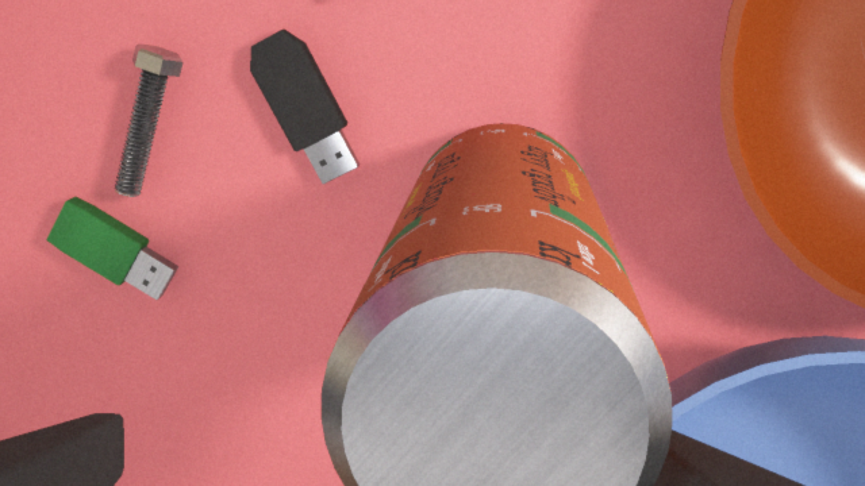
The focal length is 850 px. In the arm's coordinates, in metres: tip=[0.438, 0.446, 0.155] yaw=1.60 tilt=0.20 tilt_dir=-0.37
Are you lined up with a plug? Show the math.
Plug: pixel (303, 103)
Spot straight below the gripper: (428, 280)
Gap right in the image ≈ -0.036 m
Gap up in the image ≈ 0.054 m
Image right, in the arm's axes = (cos(yaw), sin(yaw)) = (cos(1.60), sin(1.60)) = (-0.029, 1.000)
Image up, in the arm's axes = (-sin(yaw), cos(yaw)) = (-1.000, -0.029)
Move = gap right · image right + gap up · image up = -0.036 · (-0.029, 1.000) + 0.054 · (-1.000, -0.029) = (-0.053, -0.038) m
New position = tip + move = (0.438, 0.446) + (-0.053, -0.038) = (0.385, 0.408) m
Length of the move = √((-0.053)² + (-0.038)²) = 0.065 m
Lined up (within 0.02 m)? 0.065 ≥ 0.02, so no
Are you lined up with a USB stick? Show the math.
USB stick: pixel (110, 247)
Spot straight below the gripper: (428, 280)
Gap right in the image ≈ -0.098 m
Gap up in the image ≈ 0.008 m
Image right, in the arm's axes = (cos(yaw), sin(yaw)) = (cos(1.60), sin(1.60)) = (-0.029, 1.000)
Image up, in the arm's axes = (-sin(yaw), cos(yaw)) = (-1.000, -0.029)
Move = gap right · image right + gap up · image up = -0.098 · (-0.029, 1.000) + 0.008 · (-1.000, -0.029) = (-0.005, -0.098) m
New position = tip + move = (0.438, 0.446) + (-0.005, -0.098) = (0.433, 0.348) m
Length of the move = √((-0.005)² + (-0.098)²) = 0.098 m
Lined up (within 0.02 m)? 0.098 ≥ 0.02, so no
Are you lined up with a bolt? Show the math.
Bolt: pixel (145, 115)
Spot straight below the gripper: (428, 280)
Gap right in the image ≈ -0.083 m
Gap up in the image ≈ 0.049 m
Image right, in the arm's axes = (cos(yaw), sin(yaw)) = (cos(1.60), sin(1.60)) = (-0.029, 1.000)
Image up, in the arm's axes = (-sin(yaw), cos(yaw)) = (-1.000, -0.029)
Move = gap right · image right + gap up · image up = -0.083 · (-0.029, 1.000) + 0.049 · (-1.000, -0.029) = (-0.047, -0.084) m
New position = tip + move = (0.438, 0.446) + (-0.047, -0.084) = (0.391, 0.362) m
Length of the move = √((-0.047)² + (-0.084)²) = 0.096 m
Lined up (within 0.02 m)? 0.096 ≥ 0.02, so no
